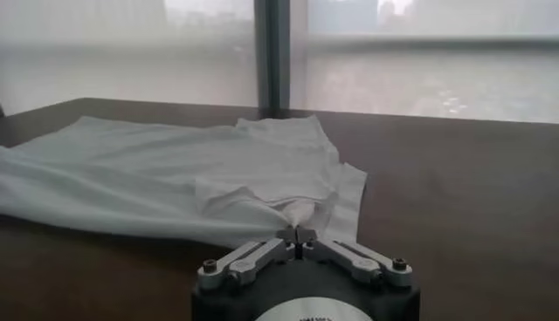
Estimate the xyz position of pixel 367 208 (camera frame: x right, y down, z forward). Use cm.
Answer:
(10.0, 5.0, 33.6)

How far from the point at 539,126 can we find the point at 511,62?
0.209 metres

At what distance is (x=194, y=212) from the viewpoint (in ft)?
1.014

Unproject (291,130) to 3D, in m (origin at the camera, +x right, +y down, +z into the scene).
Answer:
(0.019, -0.070, 0.565)

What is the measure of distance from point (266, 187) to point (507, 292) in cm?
24.8

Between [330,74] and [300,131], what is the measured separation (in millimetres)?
360

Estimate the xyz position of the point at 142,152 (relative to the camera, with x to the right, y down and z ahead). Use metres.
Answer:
(-0.233, -0.023, 0.481)

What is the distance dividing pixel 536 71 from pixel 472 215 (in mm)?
635

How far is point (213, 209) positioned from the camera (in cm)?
29.9

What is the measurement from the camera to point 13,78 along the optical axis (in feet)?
3.413

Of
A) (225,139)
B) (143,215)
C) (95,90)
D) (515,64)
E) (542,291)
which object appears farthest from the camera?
(95,90)

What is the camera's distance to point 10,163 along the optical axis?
0.398 m

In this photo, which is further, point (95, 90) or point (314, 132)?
point (95, 90)

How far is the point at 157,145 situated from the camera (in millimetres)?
505

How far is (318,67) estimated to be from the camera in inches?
33.22

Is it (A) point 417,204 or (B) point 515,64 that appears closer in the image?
(A) point 417,204

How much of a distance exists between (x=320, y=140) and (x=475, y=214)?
265mm

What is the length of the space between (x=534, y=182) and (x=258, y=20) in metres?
0.747

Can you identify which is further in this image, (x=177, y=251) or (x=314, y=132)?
(x=314, y=132)

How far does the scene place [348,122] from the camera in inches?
25.22

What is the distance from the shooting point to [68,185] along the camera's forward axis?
0.355 m

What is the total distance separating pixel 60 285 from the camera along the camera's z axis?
239mm

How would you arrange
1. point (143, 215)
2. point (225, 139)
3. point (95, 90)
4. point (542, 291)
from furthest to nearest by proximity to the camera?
point (95, 90) > point (225, 139) > point (143, 215) > point (542, 291)
